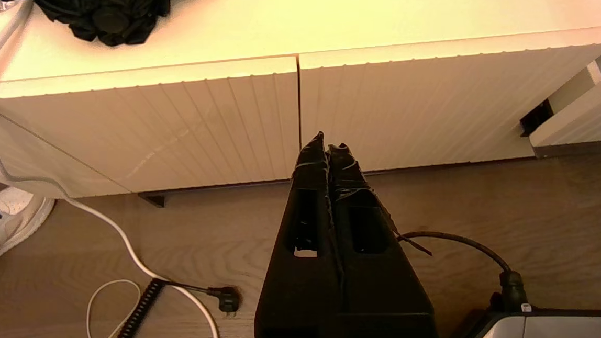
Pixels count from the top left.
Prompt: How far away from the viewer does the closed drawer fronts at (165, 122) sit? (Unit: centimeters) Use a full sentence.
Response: The closed drawer fronts at (165, 122) has a depth from the camera of 42.3cm.

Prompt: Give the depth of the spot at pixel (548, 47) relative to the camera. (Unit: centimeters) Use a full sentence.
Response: The spot at pixel (548, 47) is at a depth of 34.6cm.

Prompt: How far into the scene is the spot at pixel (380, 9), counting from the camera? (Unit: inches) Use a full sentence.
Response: The spot at pixel (380, 9) lies at roughly 14.4in from the camera.

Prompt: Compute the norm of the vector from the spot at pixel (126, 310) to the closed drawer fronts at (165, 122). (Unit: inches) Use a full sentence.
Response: A straight line from the spot at pixel (126, 310) to the closed drawer fronts at (165, 122) would be 22.3in long.

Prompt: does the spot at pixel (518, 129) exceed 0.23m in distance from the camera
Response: yes

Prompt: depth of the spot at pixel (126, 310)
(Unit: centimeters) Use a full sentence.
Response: Looking through the camera, the spot at pixel (126, 310) is about 77.0cm away.

